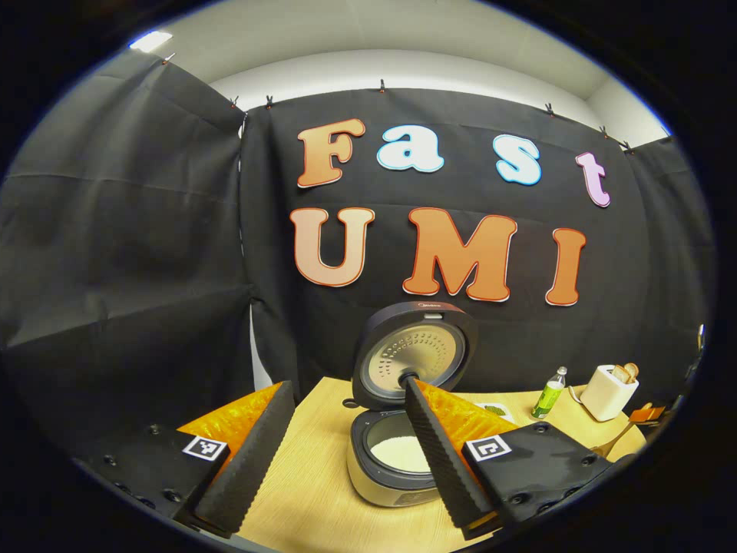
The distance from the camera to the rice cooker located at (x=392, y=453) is 14.8 in.
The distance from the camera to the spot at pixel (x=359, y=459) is 11.2 in.
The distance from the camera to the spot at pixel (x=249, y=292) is 38.1 in.
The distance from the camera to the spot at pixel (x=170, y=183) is 21.2 in.
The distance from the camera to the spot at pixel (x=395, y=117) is 29.8 in.
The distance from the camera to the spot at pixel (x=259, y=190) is 36.1 in.
